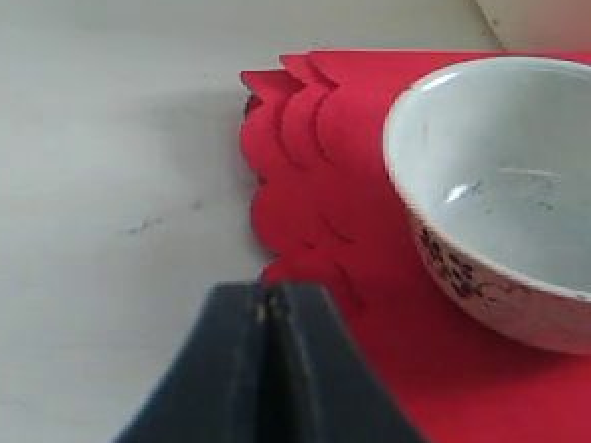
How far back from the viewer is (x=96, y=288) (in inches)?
14.08

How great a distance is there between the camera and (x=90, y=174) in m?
0.401

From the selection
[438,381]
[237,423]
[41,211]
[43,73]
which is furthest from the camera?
[43,73]

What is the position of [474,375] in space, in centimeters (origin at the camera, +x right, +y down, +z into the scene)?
(5.7, 4.8, 32.8)

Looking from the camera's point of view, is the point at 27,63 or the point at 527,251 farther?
the point at 27,63

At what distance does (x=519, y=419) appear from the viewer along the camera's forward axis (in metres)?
0.318

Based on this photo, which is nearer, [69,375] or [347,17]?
[69,375]

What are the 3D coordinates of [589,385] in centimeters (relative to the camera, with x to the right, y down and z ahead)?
(9.3, 5.1, 32.9)

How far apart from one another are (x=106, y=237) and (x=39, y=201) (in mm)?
34

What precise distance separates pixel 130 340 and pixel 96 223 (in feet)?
0.195

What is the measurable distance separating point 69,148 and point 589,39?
237 mm

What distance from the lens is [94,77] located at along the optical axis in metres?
0.450

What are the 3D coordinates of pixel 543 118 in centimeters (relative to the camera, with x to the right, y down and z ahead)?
(9.3, -3.9, 37.4)

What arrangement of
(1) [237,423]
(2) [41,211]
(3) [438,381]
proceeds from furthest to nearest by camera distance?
(2) [41,211] > (3) [438,381] > (1) [237,423]

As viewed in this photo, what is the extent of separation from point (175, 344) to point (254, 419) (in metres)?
0.254

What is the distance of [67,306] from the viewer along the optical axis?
1.151 ft

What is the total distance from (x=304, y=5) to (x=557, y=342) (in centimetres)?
25.9

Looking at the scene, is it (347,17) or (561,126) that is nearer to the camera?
(561,126)

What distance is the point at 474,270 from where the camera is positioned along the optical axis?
299 mm

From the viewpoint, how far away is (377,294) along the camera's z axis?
0.351m

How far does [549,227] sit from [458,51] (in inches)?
5.66

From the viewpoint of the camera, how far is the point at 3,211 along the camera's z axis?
1.256 ft

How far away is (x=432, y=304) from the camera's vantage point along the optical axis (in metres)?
0.348
